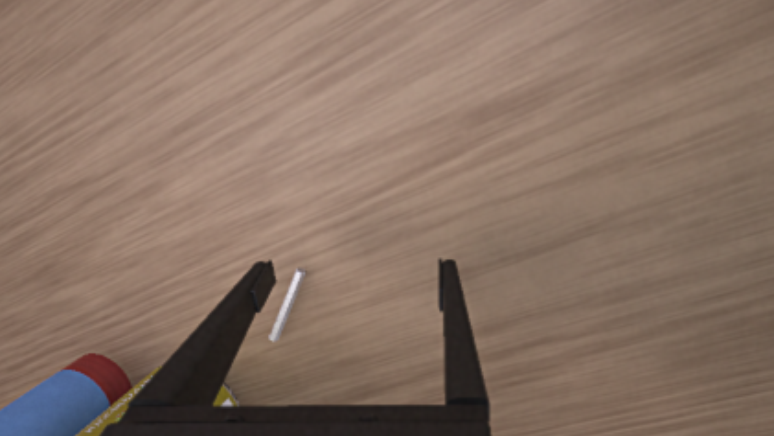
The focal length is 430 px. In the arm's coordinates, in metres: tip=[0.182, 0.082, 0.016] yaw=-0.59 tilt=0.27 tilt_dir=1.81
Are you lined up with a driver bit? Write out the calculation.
Driver bit: pixel (287, 304)
Going straight down, the gripper lands at: (376, 245)
Offset right in the picture ≈ -0.047 m
Offset up in the picture ≈ -0.034 m
Picture right, in the arm's axes = (cos(yaw), sin(yaw)) = (cos(-0.59), sin(-0.59)) = (0.831, -0.556)
Picture up, in the arm's axes = (-sin(yaw), cos(yaw)) = (0.556, 0.831)
Move = offset right × picture right + offset up × picture up = -0.047 × (0.831, -0.556) + (-0.034) × (0.556, 0.831) = (-0.058, -0.002) m
Goal = tip + move = (0.182, 0.082) + (-0.058, -0.002) = (0.124, 0.080) m
Distance to move = √((-0.058)² + (-0.002)²) = 0.058 m
Lined up (within 0.02 m)? 0.058 ≥ 0.02, so no
